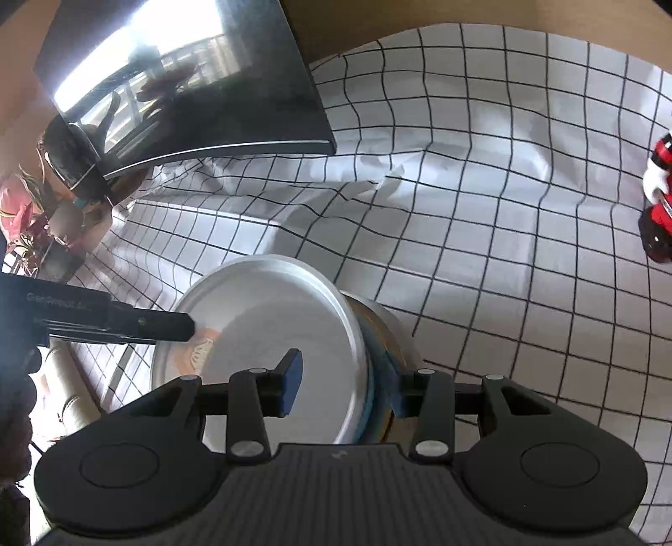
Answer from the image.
(1) Estimate depth: point [122, 500]. (in inches) Just the number.
Solution: 1.3
(2) Depth to point [326, 103], please. (in inches) Just the number.
Solution: 13.8
(3) Estimate how far from the lens point [268, 317] is. (in inches) Just the number.
Solution: 7.3
(4) Checking: how far is point [546, 169] from my camera right now? (in inches) Just the number.
Solution: 10.0
